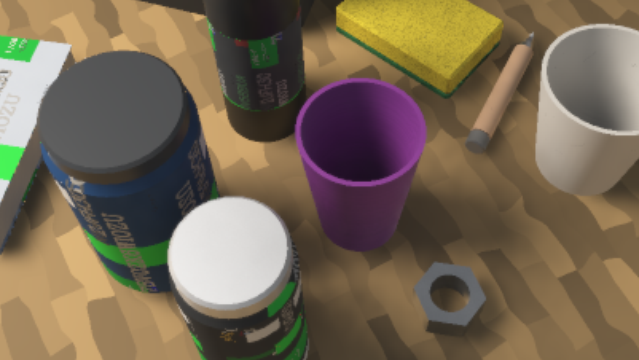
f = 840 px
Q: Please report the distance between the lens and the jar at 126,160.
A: about 42.2 centimetres
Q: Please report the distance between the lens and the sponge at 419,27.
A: about 62.1 centimetres
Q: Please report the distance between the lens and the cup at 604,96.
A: about 57.5 centimetres
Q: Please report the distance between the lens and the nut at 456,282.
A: about 53.5 centimetres
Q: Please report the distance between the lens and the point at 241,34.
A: about 50.2 centimetres
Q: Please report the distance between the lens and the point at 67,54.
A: about 61.6 centimetres
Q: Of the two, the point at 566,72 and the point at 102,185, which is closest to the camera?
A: the point at 102,185
